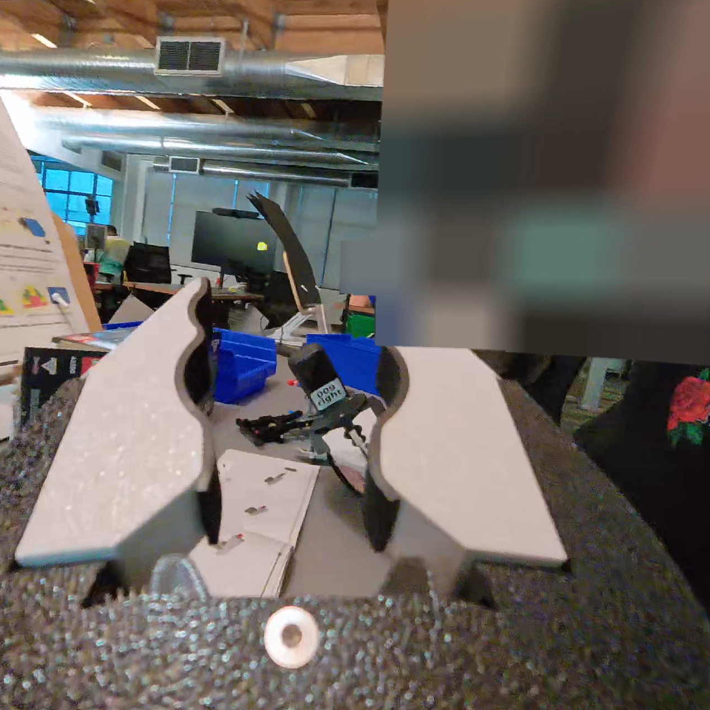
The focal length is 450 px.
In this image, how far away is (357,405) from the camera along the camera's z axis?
1.692 ft

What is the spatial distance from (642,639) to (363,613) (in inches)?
1.33

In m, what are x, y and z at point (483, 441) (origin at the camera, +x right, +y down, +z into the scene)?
(0.022, 0.015, 0.084)

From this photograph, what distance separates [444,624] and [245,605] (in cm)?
2.3

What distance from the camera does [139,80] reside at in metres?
3.938

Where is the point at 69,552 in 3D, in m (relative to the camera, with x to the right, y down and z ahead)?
(-0.040, 0.027, 0.059)

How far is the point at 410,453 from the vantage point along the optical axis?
80 millimetres

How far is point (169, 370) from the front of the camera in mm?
91

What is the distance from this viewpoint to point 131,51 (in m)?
3.801

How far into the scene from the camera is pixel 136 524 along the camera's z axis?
63mm

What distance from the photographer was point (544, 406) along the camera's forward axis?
1499 millimetres

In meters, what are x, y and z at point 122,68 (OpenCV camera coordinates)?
(-2.218, -2.722, 3.827)

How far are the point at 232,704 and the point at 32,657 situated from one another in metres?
0.023

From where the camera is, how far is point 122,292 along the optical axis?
12.726 ft

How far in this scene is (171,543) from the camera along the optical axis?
0.218ft

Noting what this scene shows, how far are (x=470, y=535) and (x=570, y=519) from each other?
0.016 m

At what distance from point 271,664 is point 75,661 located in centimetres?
2.1
